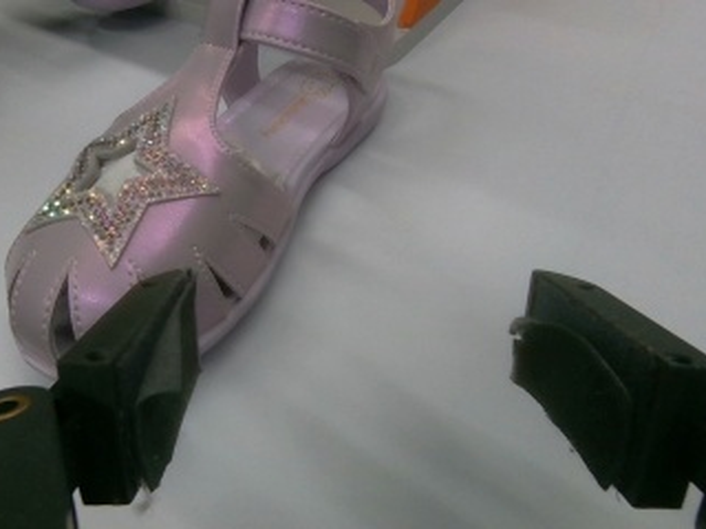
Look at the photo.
From where the picture was taken, point <151, 25> is about 276 millimeters away.
Seen from the camera, point <424, 170> lies at a depth of 197 millimeters.
Of point <268, 164> and point <287, 452>, the camera is farther from point <268, 164>.
Measured point to point, point <199, 120> and point <389, 477> are 107 millimeters apart.
Point <389, 477> is at a depth of 123 millimeters.
Point <199, 120> sits 128 millimeters from the camera.
From the lens, point <219, 384> is about 137 millimeters away.
